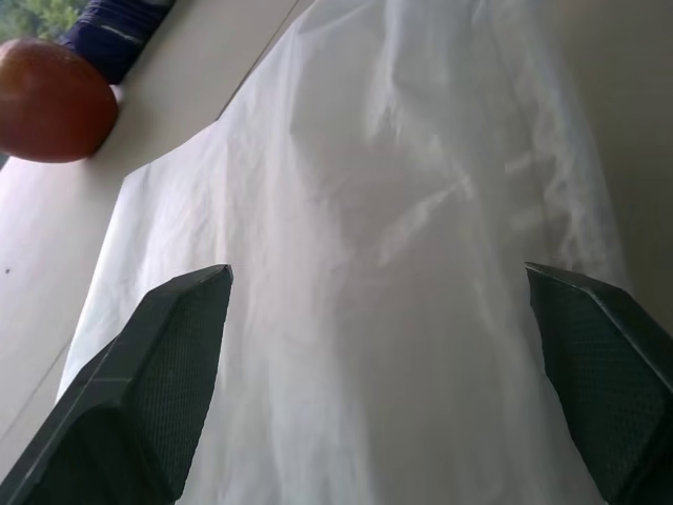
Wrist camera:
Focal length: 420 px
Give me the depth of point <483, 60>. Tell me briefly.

About 12.9 centimetres from the camera.

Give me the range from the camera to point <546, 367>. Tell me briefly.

Maybe 8.7 centimetres.

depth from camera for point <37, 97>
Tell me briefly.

The camera is 28.8 centimetres from point <37, 97>.

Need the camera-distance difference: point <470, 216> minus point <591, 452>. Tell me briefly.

Roughly 3.4 centimetres.

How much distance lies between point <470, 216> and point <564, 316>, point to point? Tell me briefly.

~3.6 centimetres

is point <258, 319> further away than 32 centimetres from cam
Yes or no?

no

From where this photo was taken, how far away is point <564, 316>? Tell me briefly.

The camera is 8.0 centimetres from point <564, 316>.

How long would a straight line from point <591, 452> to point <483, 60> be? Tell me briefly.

roughly 11.1 centimetres

